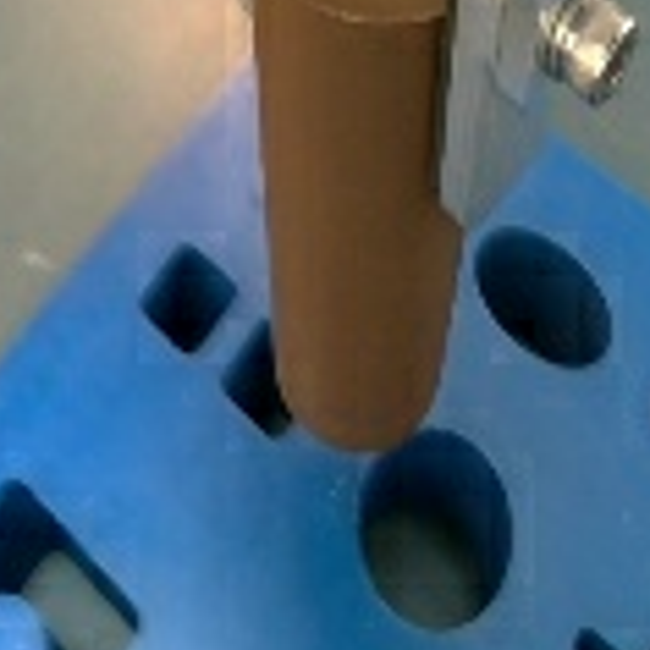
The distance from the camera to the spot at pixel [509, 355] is 0.259 metres.
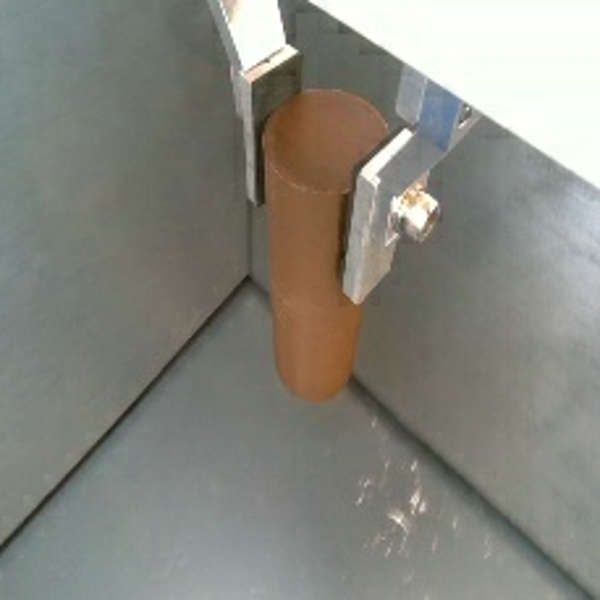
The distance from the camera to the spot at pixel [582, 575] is 0.229 metres.
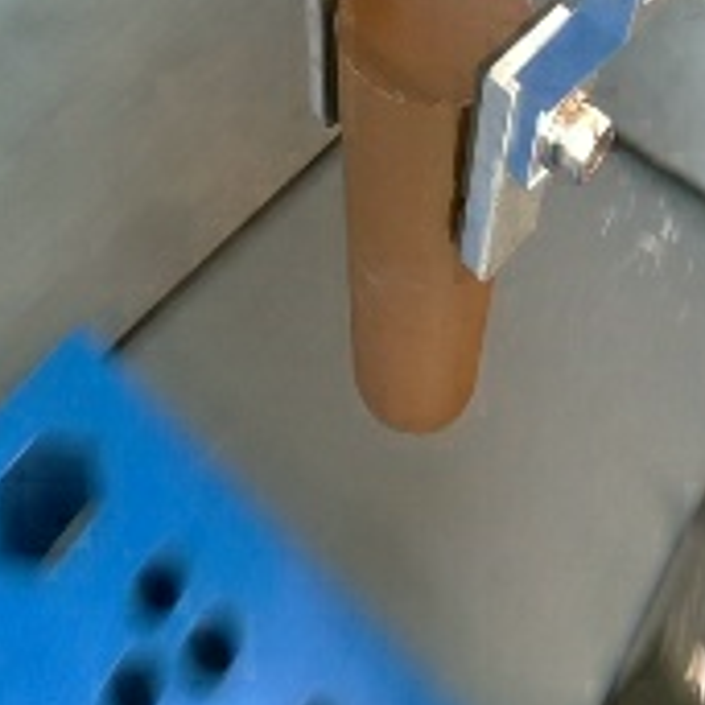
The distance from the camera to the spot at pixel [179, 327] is 0.348 metres.
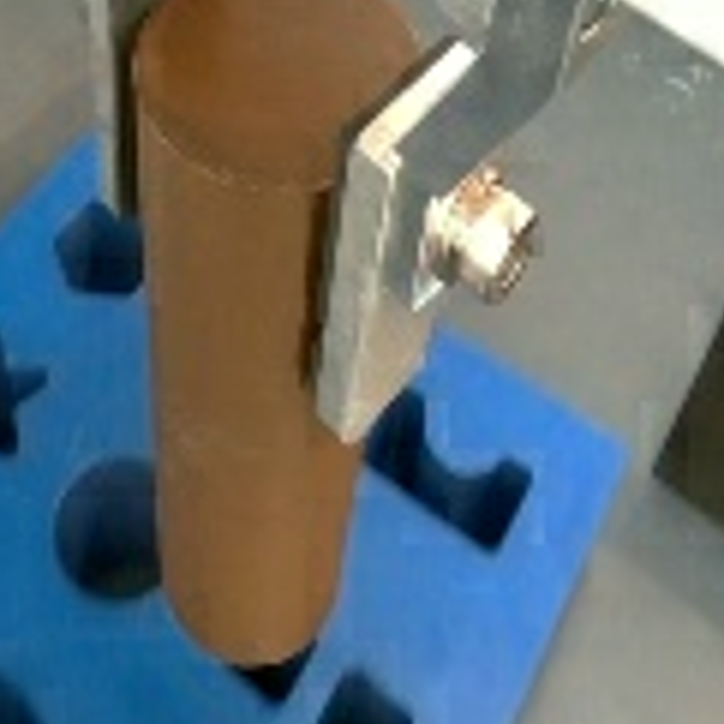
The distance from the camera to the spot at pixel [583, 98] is 0.513 metres.
